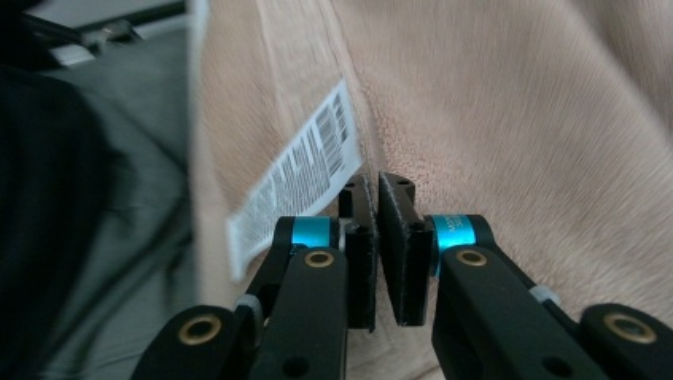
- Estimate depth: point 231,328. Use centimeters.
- around 5.4cm
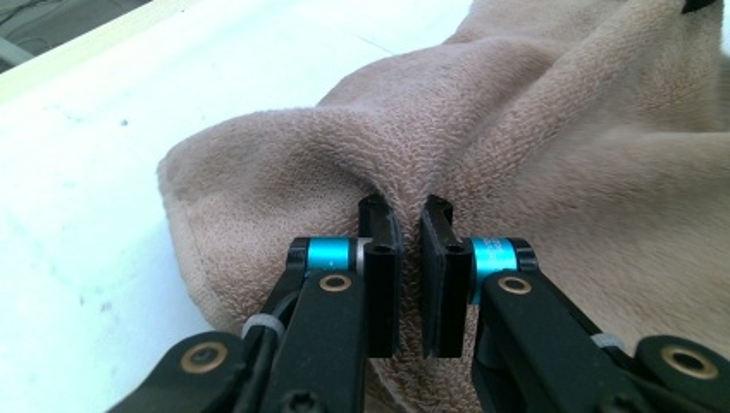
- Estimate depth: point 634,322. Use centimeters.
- around 16.5cm
